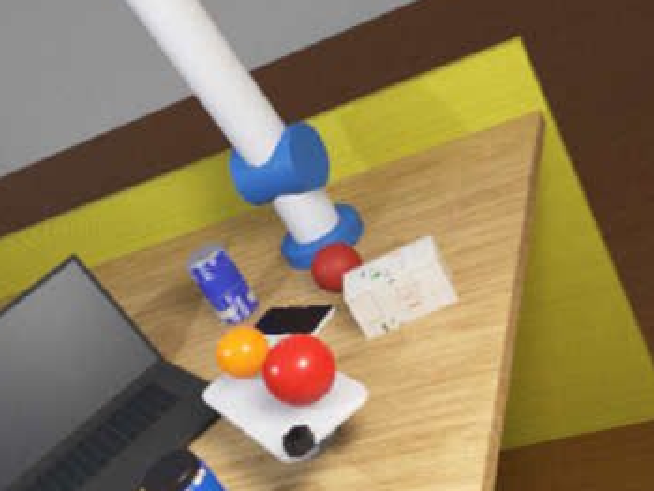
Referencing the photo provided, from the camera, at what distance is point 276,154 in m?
1.52

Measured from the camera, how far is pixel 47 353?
149.0 cm

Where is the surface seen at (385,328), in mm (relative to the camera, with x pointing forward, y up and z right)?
(1320, -112, 78)

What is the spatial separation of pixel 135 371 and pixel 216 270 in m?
0.20

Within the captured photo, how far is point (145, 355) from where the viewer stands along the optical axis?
5.051 ft

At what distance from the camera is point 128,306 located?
184.3 centimetres

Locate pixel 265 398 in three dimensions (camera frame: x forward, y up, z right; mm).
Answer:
(1175, -183, -74)

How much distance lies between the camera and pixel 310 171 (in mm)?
1541

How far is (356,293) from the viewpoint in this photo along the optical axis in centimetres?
129.6

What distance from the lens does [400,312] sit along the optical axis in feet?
4.29

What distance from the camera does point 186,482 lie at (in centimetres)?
106.1

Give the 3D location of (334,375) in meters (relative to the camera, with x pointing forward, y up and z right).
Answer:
(1.097, -0.146, 0.008)

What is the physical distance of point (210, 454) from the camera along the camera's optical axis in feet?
4.21
